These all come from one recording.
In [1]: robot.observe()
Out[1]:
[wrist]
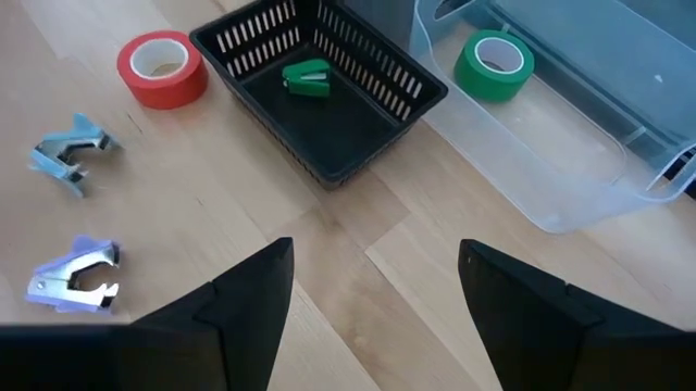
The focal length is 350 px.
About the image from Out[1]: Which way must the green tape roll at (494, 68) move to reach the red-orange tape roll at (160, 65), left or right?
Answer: Left.
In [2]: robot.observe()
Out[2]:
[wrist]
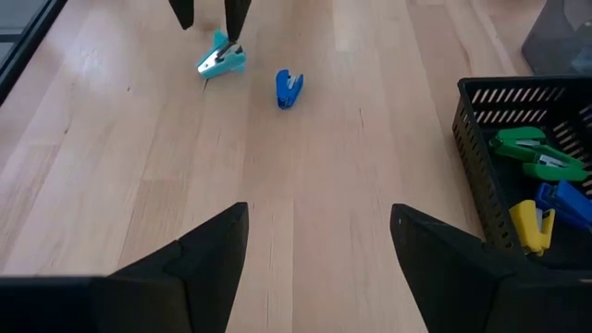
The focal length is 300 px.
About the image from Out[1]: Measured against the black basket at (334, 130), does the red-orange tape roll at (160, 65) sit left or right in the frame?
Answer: Left.
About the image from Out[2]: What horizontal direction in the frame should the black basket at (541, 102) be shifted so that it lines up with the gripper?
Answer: Left.
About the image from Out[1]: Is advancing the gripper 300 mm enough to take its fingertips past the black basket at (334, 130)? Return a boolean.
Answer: True
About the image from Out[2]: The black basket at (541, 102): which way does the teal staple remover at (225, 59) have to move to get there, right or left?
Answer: Right.
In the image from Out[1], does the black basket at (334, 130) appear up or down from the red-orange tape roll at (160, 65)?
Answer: Down.
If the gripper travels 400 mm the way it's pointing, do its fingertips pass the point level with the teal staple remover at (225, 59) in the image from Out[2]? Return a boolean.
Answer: True
